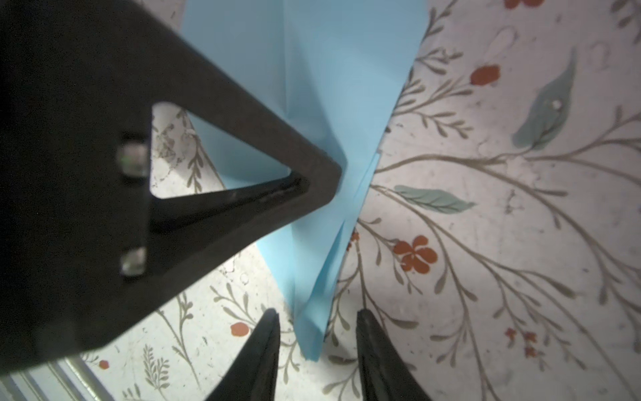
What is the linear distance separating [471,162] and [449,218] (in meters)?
0.021

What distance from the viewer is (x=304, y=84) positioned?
97 mm

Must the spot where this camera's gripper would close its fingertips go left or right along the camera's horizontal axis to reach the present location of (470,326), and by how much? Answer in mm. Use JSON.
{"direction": "right", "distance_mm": 60}

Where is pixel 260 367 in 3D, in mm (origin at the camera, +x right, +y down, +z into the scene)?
(-18, 49, 68)

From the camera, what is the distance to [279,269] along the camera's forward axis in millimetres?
105

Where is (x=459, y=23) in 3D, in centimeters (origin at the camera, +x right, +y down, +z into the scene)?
(5.1, -5.9, 8.1)

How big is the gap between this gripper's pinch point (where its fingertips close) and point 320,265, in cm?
2.2

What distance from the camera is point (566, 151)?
0.076 meters

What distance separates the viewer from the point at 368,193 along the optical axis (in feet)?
0.306

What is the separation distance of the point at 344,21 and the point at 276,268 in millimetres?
104

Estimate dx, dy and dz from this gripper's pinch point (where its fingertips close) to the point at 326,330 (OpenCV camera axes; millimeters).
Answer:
(4, 7, 7)

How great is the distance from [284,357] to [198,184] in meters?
0.090

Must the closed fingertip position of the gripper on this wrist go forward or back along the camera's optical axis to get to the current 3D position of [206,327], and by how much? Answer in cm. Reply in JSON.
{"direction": "forward", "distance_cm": 2.4}

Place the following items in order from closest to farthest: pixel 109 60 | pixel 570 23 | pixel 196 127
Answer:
1. pixel 109 60
2. pixel 570 23
3. pixel 196 127

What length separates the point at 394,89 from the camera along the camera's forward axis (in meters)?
0.088

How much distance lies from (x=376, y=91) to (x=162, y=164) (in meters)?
0.113

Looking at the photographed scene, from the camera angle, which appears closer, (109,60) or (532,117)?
(109,60)

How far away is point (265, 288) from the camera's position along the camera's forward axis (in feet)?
0.353

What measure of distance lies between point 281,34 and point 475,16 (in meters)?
0.075

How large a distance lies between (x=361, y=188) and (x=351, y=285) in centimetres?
4.0

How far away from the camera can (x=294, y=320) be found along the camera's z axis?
105 millimetres

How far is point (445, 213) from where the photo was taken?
8.6cm

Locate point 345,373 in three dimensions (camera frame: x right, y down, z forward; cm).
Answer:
(1.1, 7.5, 10.1)

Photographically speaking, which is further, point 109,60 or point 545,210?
point 545,210

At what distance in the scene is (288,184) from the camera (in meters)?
0.082

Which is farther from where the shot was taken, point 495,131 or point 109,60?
point 495,131

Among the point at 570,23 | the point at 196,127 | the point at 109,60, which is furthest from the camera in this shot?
the point at 196,127
